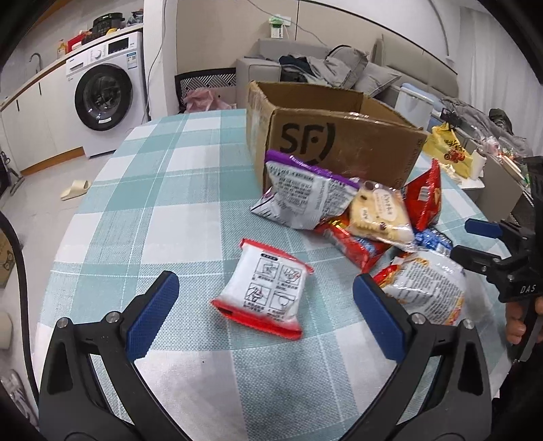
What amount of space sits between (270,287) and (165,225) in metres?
0.130

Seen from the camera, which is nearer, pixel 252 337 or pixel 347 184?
pixel 252 337

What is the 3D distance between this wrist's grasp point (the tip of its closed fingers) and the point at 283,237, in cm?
7.0

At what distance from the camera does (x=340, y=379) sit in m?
0.103

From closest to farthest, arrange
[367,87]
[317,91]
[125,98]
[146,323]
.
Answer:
1. [146,323]
2. [317,91]
3. [125,98]
4. [367,87]

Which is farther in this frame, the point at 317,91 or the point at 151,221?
the point at 317,91

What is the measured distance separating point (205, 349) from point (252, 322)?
0.040 meters

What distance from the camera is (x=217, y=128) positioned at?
0.385 metres

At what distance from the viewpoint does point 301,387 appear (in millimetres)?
100

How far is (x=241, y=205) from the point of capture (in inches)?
8.90

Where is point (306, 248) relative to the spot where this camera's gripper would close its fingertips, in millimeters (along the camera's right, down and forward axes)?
(38, -1, 58)

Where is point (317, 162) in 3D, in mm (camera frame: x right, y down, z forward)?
(53, -50, 205)

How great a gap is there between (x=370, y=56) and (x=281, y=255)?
8.009ft

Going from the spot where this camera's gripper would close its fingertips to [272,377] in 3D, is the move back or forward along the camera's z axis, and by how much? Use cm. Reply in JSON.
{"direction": "back", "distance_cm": 2.5}

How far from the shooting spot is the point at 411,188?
0.676 ft

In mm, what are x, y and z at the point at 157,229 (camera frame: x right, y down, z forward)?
(-110, 18, 192)

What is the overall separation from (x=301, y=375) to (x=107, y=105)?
5.584 ft

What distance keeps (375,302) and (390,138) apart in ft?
0.614

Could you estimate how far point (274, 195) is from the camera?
0.621 ft

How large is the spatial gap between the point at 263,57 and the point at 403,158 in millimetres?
1671

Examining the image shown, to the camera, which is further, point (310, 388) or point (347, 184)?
point (347, 184)

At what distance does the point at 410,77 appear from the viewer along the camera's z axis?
158.9cm

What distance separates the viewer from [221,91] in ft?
5.305

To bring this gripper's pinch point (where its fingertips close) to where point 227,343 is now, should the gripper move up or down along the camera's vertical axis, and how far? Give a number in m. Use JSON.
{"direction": "down", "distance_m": 0.057}

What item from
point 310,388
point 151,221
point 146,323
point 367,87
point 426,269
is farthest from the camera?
point 367,87

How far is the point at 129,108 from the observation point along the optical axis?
1.043m

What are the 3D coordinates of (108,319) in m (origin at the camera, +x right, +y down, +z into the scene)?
(-0.063, 0.043, 0.057)
